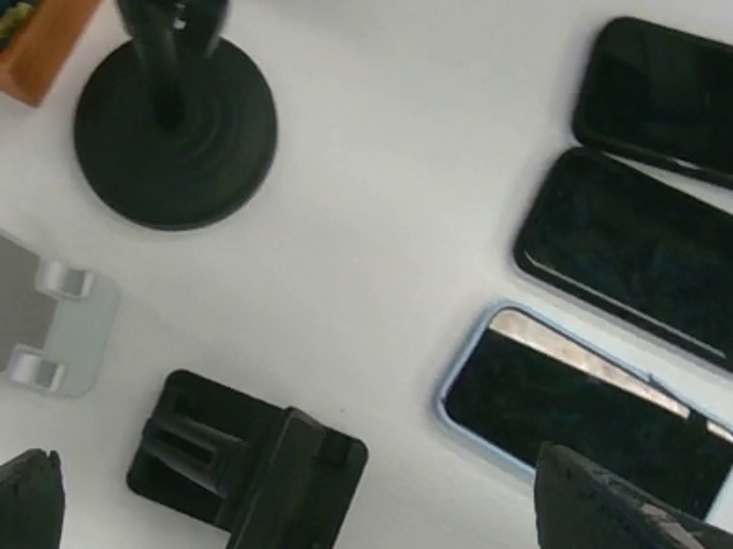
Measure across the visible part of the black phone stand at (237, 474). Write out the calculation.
True size ~ 11.1 cm
Endpoints: (141, 435), (342, 518)
Size in pixels = sqrt((342 - 141)**2 + (518 - 435)**2) = 217 px
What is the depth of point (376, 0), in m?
0.453
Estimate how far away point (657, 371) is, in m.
0.426
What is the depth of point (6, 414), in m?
0.432
